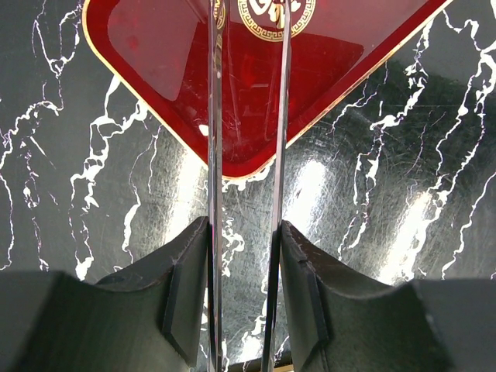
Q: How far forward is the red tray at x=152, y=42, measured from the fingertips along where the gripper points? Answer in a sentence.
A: Depth-wise, along the approach, the red tray at x=152, y=42 lies in front of the fingers by 14.7 cm.
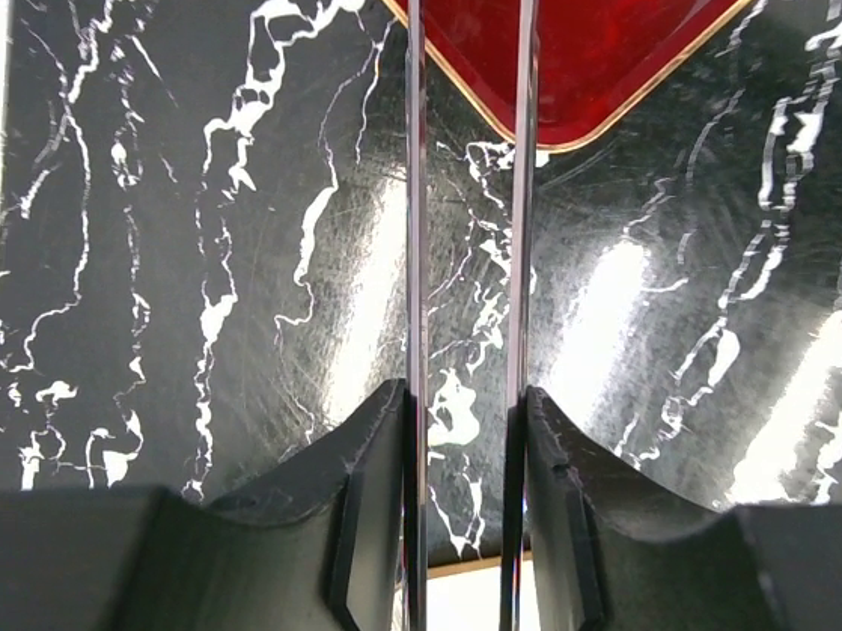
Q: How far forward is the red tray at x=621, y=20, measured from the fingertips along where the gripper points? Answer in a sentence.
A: Depth-wise, along the approach, the red tray at x=621, y=20 lies in front of the fingers by 15.7 cm.
